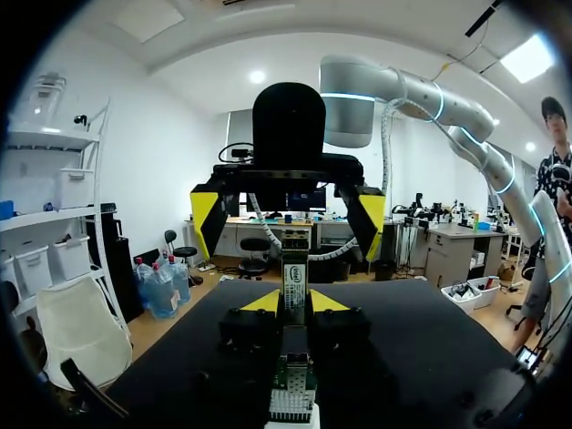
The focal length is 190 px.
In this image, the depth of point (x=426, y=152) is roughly 8.1 feet.
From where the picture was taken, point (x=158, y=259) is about 5.6 feet away.
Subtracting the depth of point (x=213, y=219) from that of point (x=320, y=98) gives 0.1 feet.
